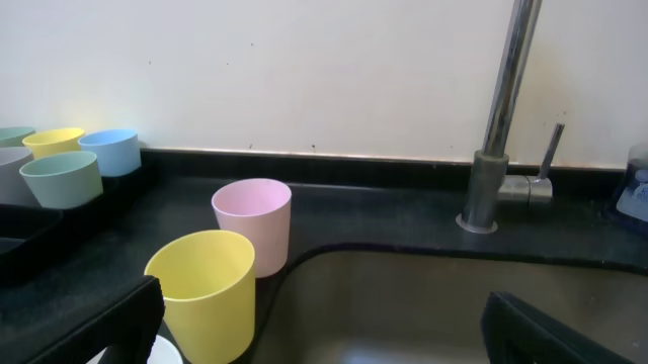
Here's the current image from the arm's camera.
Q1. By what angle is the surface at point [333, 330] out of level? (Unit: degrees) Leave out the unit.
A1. 63

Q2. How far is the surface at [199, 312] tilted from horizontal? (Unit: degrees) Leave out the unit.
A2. 89

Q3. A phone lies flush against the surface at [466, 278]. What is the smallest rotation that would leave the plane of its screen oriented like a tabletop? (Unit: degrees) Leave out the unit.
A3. 78

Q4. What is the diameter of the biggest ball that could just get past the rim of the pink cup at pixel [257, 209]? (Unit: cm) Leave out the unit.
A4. 6.5

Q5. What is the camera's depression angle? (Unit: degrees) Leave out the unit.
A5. 28

